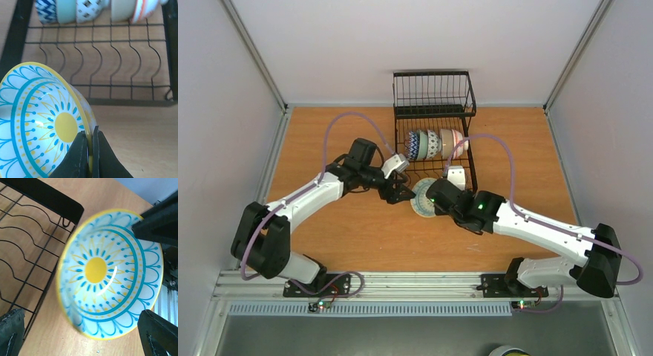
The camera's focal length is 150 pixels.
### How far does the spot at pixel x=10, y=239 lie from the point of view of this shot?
10.3 in.

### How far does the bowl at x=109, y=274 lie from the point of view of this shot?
7.1 in.

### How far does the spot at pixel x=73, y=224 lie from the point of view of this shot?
13.8 in.

